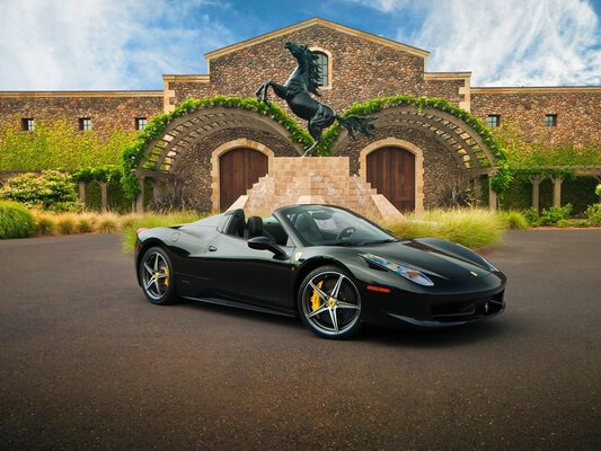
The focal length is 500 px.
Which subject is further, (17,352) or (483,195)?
(483,195)

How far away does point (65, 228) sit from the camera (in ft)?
50.2

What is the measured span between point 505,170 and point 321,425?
59.3ft

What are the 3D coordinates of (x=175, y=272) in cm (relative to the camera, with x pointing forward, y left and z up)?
(512, 126, -47)

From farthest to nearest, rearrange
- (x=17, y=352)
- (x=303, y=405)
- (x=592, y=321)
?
(x=592, y=321), (x=17, y=352), (x=303, y=405)

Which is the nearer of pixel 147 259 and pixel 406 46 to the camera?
pixel 147 259

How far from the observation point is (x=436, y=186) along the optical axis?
22949 mm

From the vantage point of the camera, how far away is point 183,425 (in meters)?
2.37

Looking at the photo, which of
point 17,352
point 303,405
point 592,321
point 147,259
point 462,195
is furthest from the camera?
point 462,195

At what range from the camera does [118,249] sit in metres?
10.9

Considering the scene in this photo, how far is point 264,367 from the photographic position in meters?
3.24

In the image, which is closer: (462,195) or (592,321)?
(592,321)

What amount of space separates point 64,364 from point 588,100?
27.5 meters

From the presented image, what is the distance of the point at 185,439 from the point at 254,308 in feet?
7.35

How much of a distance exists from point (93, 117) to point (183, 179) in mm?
6400

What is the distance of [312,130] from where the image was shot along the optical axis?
13.7 m

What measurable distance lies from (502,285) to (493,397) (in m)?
1.53

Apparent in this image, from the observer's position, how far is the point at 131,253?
32.5 feet

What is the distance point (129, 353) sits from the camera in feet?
11.8

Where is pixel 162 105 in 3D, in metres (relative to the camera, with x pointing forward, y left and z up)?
(25.54, 6.93, 6.05)

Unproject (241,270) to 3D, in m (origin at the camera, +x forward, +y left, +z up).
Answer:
(4.47, 0.52, -0.39)

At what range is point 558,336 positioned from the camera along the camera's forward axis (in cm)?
390

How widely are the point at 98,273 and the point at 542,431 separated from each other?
672 centimetres
